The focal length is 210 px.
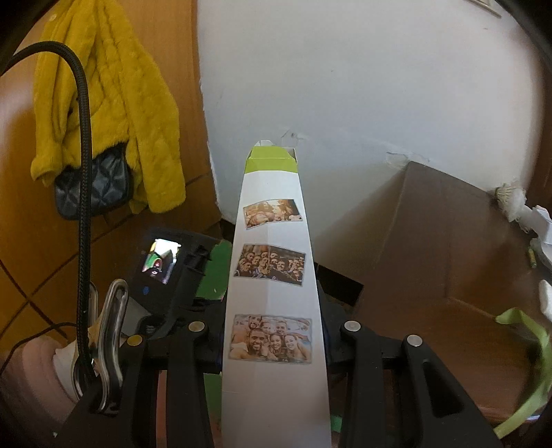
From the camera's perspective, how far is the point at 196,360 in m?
0.063

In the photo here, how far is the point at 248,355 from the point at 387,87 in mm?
453

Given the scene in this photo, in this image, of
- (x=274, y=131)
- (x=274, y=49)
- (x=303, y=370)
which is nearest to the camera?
(x=303, y=370)

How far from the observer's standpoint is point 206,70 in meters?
0.512

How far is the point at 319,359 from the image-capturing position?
0.066 m

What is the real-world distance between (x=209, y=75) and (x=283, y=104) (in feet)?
0.966

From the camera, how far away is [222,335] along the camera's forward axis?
7.6 centimetres

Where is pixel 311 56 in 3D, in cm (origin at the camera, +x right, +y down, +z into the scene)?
(7.8, -37.7, 34.3)

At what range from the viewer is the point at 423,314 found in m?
0.110

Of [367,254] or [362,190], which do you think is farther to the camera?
[367,254]

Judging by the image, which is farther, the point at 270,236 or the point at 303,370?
the point at 270,236

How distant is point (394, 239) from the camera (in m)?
0.170

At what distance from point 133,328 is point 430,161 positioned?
510 millimetres

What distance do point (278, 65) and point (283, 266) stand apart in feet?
1.668

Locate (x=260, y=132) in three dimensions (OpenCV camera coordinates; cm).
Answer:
(-4.1, -27.1, 54.5)

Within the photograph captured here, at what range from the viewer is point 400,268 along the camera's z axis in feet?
0.472

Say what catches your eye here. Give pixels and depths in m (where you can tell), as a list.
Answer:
- long white carton (272, 300): 0.085 m
- dark bag (93, 190): 0.344 m
- yellow jacket (103, 103)
- green ribbon (541, 392)

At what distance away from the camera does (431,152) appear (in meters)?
0.315
